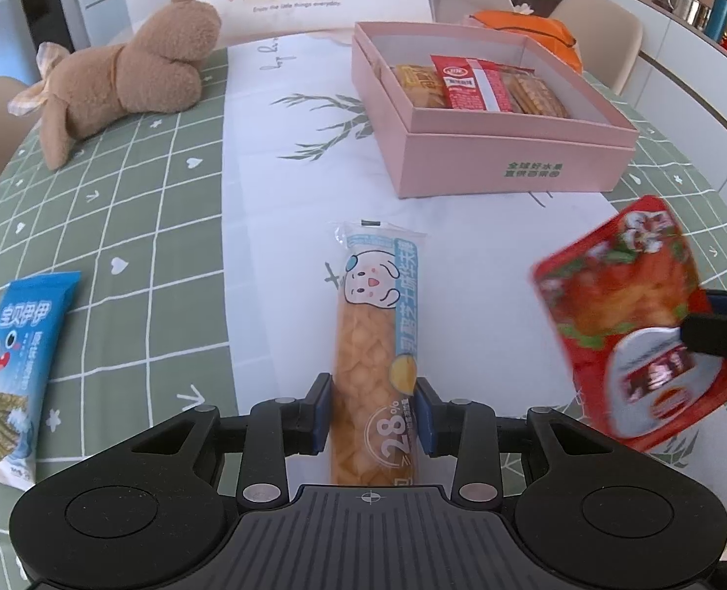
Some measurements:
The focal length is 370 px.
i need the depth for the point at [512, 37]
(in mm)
around 308mm
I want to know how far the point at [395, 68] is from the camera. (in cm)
around 29cm
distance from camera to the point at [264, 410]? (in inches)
around 4in
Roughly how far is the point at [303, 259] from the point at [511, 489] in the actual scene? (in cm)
around 17cm
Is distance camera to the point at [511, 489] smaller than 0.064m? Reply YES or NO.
NO
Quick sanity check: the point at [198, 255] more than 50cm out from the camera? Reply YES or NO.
NO
